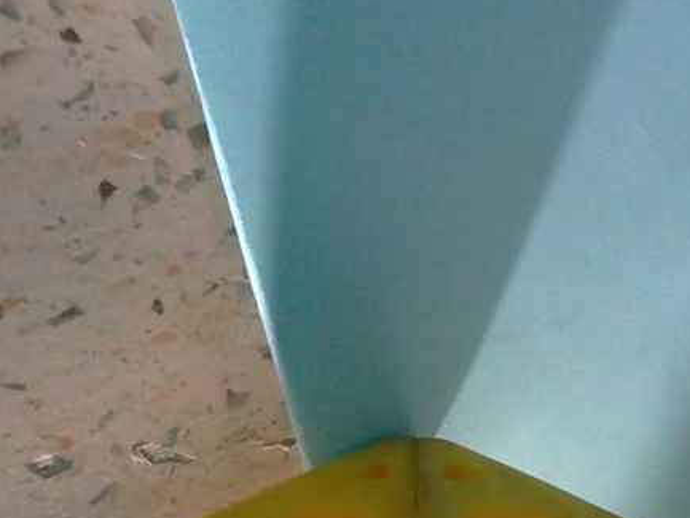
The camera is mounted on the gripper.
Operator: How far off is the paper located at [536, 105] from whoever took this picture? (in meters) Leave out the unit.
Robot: 0.088
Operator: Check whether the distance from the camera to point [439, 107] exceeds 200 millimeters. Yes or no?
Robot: no
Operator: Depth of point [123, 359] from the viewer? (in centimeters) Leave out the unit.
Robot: 7.3
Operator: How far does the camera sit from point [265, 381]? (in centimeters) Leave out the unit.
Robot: 8.1
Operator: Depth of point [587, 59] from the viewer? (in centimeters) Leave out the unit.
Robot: 9.0
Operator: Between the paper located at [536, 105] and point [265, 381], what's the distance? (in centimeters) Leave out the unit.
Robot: 5.4
